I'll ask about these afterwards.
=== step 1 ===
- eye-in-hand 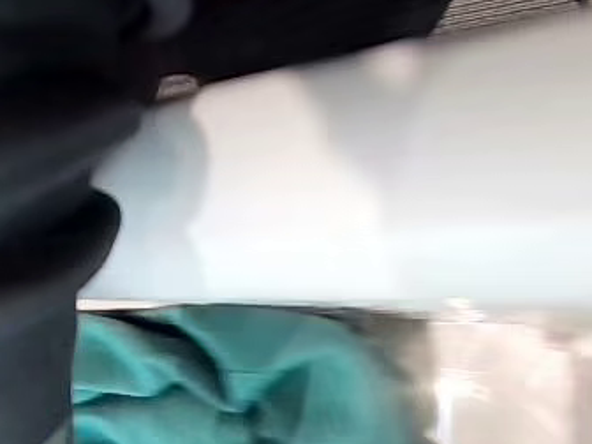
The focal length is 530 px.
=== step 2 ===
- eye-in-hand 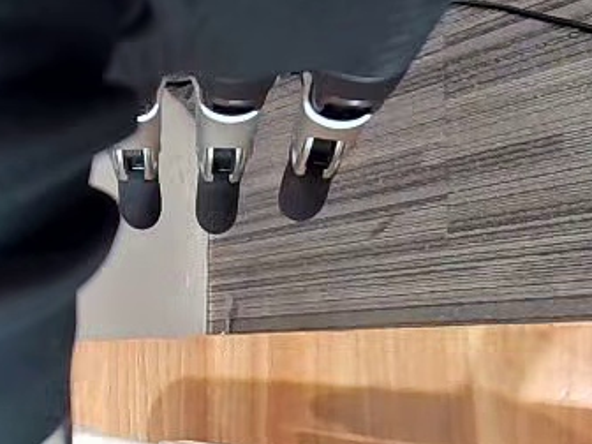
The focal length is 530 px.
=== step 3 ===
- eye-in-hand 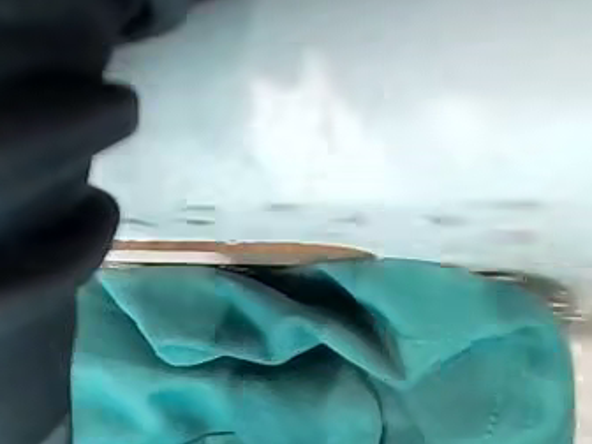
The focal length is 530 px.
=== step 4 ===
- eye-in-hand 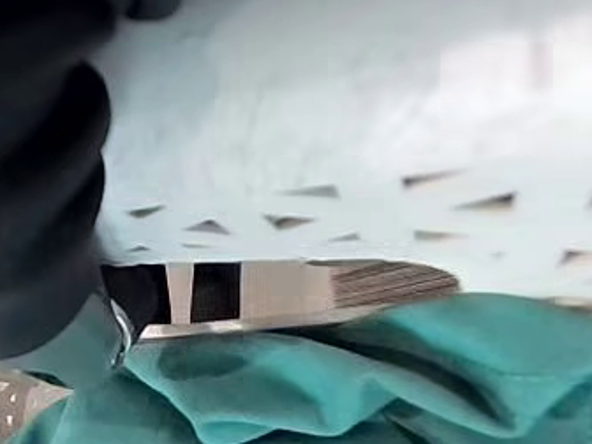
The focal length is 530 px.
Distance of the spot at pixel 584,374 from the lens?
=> about 10.3 cm
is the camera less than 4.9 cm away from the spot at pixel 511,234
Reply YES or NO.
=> NO
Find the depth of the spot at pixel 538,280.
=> about 9.8 cm
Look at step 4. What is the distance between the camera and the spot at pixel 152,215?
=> about 8.0 cm
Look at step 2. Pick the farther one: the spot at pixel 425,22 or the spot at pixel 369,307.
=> the spot at pixel 369,307
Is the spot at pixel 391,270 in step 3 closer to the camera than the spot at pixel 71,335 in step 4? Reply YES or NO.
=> NO
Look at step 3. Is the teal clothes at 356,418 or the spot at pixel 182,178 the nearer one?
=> the spot at pixel 182,178
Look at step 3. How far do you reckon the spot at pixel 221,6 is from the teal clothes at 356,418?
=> about 9.9 cm
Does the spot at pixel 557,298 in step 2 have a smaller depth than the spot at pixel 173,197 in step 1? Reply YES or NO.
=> NO
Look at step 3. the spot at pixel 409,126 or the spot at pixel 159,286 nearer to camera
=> the spot at pixel 409,126
